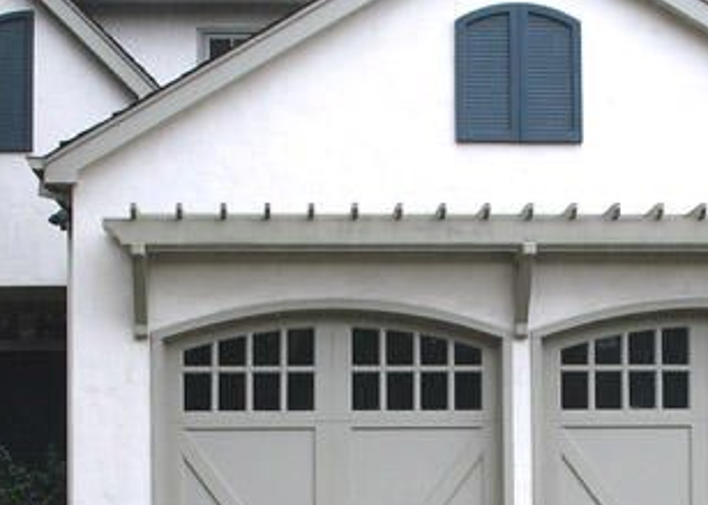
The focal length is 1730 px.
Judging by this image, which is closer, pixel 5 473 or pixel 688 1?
pixel 688 1

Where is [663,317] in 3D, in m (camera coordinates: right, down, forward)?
(2.39, 0.50, 13.43)

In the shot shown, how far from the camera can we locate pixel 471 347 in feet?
44.0

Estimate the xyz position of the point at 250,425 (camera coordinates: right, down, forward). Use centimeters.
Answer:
(-79, 132, 1321)

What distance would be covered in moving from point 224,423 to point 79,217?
6.28ft

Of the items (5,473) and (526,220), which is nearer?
(526,220)

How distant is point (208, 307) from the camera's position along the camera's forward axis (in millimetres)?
13161

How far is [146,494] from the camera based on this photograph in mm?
12970

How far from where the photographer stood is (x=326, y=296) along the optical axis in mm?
13166

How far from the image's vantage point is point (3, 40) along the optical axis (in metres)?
17.1

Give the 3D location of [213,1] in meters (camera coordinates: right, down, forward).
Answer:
(-1.48, -2.64, 18.25)

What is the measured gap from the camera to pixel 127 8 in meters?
18.4

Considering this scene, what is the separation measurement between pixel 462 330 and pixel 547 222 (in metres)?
1.10

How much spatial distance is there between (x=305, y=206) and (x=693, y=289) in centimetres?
304

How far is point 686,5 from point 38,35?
6813 mm

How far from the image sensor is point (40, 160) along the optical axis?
42.2ft

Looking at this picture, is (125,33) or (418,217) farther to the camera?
(125,33)

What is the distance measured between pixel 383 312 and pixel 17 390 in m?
6.54

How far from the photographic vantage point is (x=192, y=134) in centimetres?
1323

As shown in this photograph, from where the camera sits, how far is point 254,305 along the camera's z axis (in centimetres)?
1316

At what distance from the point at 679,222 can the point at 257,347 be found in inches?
131
